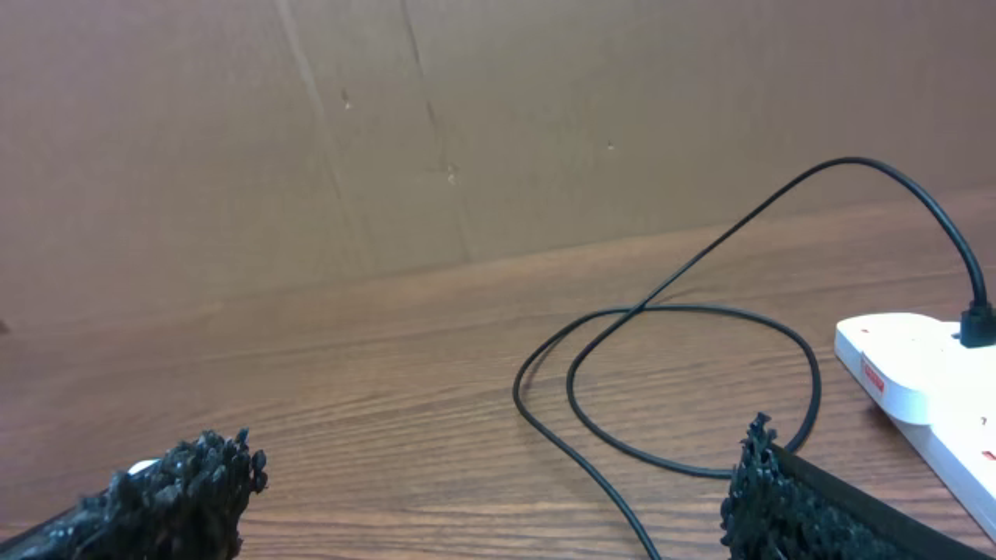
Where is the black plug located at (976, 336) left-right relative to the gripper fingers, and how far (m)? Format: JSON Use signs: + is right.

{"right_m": 0.244}

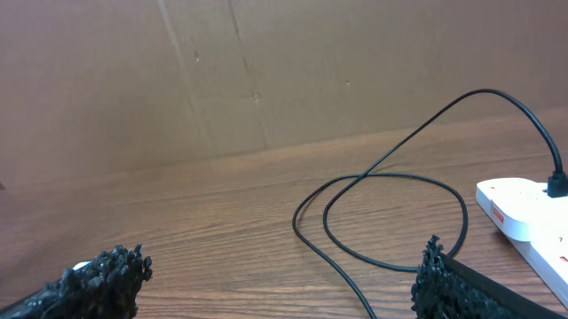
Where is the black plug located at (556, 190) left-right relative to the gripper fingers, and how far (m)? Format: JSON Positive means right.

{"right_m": 0.243}

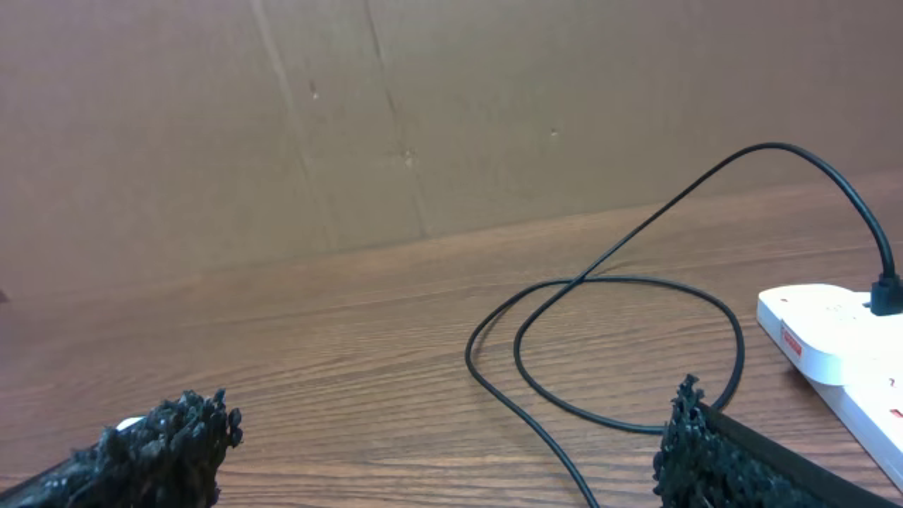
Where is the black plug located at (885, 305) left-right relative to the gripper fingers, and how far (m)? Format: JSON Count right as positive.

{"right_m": 0.245}

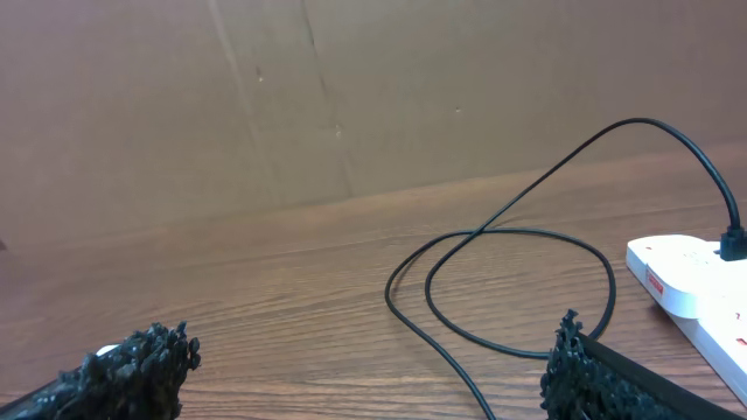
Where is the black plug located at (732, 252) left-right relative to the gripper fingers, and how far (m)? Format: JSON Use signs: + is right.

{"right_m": 0.245}

